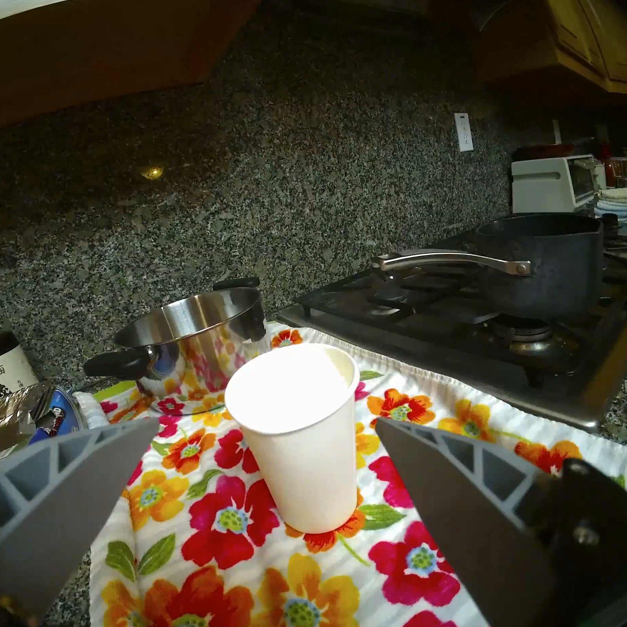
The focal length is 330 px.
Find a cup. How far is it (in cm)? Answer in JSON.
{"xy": [288, 399], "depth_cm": 22.9}
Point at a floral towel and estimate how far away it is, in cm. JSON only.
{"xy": [201, 580], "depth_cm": 19.5}
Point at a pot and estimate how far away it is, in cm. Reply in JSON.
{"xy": [183, 352], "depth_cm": 33.7}
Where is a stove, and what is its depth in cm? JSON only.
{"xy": [426, 317], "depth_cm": 43.7}
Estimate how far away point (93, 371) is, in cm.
32.7
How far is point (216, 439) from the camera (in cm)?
32.9
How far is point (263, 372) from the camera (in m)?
0.23
